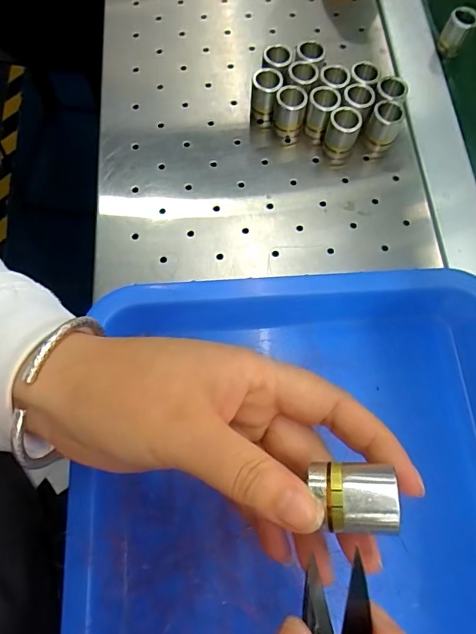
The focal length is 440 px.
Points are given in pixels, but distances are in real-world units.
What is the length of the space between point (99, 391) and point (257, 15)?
1.249ft

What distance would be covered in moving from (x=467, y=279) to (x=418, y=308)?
0.033 m

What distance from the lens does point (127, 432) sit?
15.2 centimetres

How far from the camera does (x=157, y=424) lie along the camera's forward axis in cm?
15.0

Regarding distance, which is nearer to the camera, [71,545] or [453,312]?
[71,545]

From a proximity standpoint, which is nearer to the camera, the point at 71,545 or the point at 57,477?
the point at 71,545

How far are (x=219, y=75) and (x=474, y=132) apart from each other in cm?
27.1

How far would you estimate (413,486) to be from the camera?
16.0 cm

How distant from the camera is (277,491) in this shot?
0.480 ft

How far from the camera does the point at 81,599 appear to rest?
213mm

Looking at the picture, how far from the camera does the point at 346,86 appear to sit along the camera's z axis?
327 millimetres

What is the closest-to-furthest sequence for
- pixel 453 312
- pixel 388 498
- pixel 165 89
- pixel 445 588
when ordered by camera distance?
pixel 388 498 → pixel 445 588 → pixel 453 312 → pixel 165 89

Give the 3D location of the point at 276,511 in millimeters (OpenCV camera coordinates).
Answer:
(13, 63, 145)

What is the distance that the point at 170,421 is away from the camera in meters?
0.151

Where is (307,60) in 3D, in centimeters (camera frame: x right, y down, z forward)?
(5.2, -19.4, 33.5)

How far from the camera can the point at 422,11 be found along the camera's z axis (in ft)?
1.295

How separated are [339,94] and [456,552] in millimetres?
308

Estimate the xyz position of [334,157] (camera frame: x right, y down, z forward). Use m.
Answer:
(0.074, -0.123, 0.343)

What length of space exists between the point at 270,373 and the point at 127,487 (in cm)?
11.3

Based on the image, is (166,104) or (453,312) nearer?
(453,312)

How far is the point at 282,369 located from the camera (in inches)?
6.86

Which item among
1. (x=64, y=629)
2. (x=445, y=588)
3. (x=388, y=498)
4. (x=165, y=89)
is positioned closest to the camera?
(x=388, y=498)
